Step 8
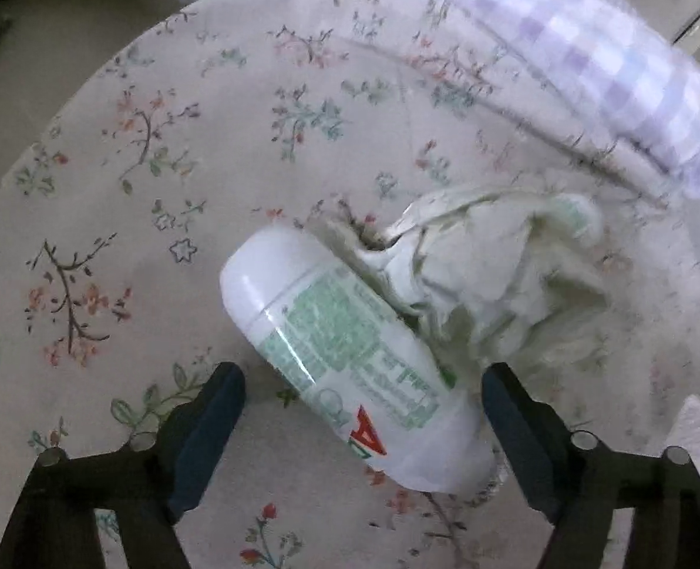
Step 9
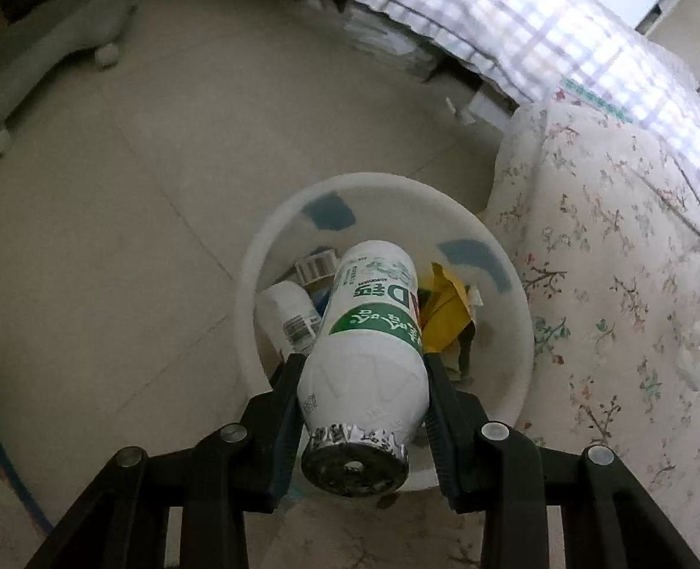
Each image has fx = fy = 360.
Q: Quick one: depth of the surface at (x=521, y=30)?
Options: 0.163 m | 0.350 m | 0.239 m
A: 0.350 m
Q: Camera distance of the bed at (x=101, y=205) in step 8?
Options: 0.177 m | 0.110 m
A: 0.110 m
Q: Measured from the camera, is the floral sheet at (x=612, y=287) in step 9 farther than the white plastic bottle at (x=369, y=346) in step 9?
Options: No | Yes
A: Yes
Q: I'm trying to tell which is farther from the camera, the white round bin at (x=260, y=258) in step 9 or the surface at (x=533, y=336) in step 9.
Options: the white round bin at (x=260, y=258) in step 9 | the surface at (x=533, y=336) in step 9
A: the surface at (x=533, y=336) in step 9
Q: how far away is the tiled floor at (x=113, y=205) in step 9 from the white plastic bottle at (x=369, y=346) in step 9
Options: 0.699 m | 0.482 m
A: 0.482 m
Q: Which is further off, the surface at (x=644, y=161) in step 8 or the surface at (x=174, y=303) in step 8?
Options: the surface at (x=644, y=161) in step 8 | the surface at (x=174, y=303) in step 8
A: the surface at (x=644, y=161) in step 8
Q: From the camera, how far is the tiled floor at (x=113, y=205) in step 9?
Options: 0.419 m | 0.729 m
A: 0.419 m
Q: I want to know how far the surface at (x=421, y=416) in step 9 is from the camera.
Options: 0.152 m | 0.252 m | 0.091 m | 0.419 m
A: 0.091 m
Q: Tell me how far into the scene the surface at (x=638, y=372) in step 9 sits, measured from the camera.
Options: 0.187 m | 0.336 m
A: 0.187 m
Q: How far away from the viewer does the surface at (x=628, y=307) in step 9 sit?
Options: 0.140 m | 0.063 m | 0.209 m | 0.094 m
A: 0.209 m
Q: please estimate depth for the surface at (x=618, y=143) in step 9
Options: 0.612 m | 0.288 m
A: 0.288 m
